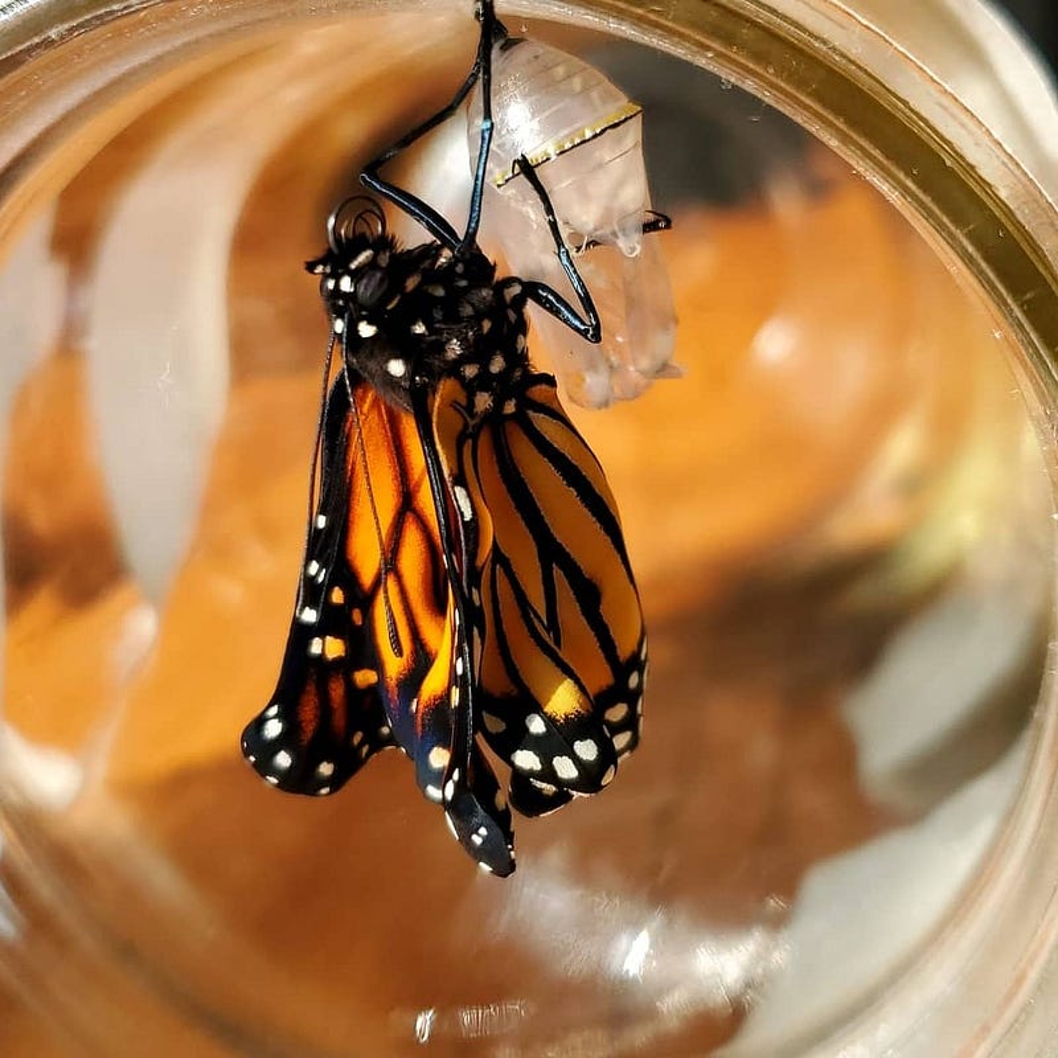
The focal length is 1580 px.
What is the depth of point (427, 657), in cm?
10.5
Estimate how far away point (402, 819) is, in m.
0.12
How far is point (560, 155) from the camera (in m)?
0.10
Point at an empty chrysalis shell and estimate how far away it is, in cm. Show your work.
Pixel: (586, 212)
Edges: (528, 40), (634, 394)
Apparent size = √((634 − 528)² + (394 − 40)²) = 370 px
Physical size ≈ 2.4 cm
Distance = focal length × physical size ÷ apparent size = 1580 × 2.4 ÷ 370 = 10.2 cm
